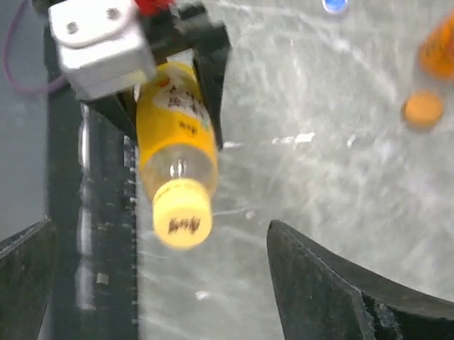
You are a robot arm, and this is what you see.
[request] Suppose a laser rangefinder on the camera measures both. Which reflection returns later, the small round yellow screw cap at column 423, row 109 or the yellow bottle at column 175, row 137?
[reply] the small round yellow screw cap
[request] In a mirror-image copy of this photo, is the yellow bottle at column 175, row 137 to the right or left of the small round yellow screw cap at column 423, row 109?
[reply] right
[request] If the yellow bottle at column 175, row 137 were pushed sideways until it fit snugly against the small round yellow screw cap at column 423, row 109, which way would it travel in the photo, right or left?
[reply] right
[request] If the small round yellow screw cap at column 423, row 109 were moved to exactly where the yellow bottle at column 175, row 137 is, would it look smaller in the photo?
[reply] no
